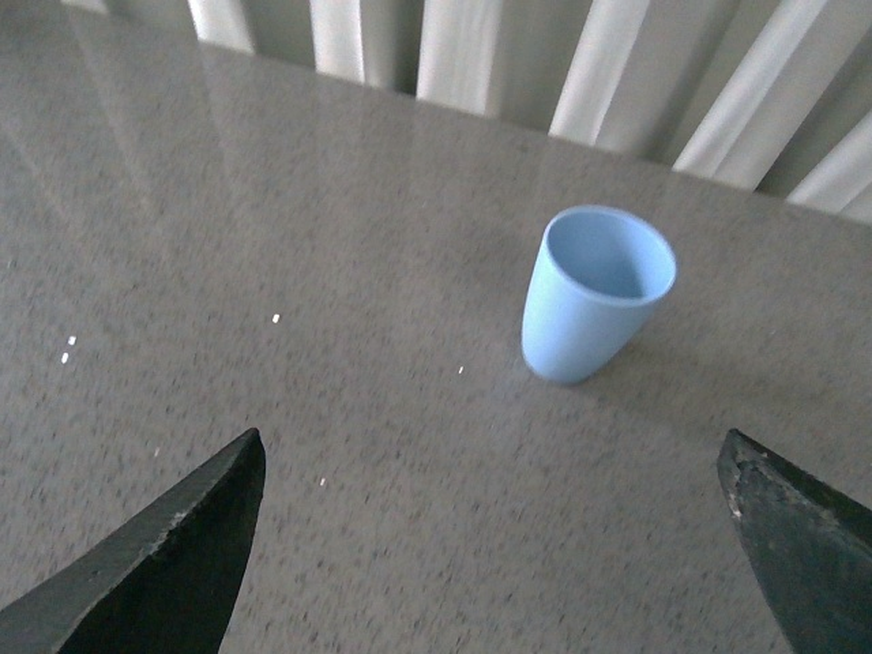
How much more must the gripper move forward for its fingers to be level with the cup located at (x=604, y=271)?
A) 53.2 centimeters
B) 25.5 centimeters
B
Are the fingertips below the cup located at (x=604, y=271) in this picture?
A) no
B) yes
B
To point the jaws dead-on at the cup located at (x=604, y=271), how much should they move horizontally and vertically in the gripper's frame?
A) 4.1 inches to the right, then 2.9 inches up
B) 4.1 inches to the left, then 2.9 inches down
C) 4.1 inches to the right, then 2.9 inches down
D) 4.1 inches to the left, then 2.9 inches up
C
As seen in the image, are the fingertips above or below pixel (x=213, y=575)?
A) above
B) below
A
